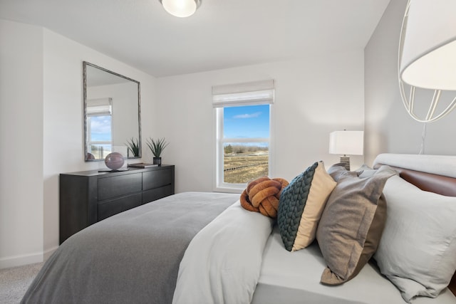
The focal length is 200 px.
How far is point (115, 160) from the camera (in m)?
2.61
